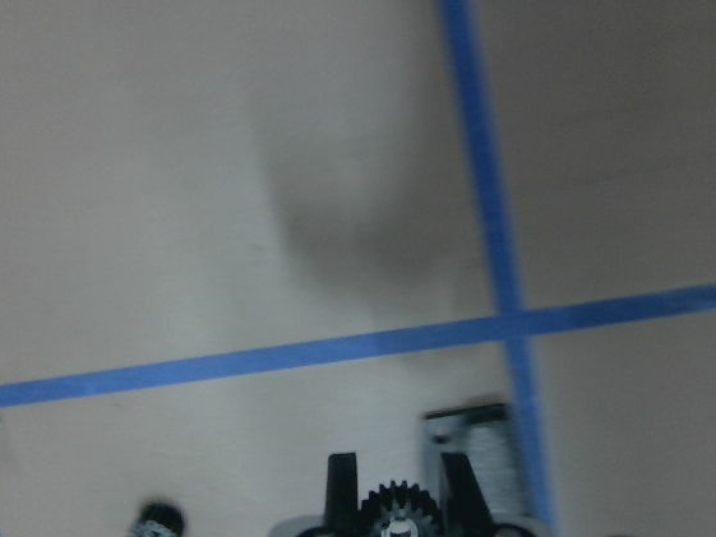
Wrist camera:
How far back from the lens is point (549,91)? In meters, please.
0.193 meters

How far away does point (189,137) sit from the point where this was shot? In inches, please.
8.0 inches

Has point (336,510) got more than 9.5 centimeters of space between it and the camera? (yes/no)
Yes

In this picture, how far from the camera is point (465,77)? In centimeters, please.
19.3 centimeters

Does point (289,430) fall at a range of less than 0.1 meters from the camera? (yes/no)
No

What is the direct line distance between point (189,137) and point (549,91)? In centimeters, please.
12.1 centimeters

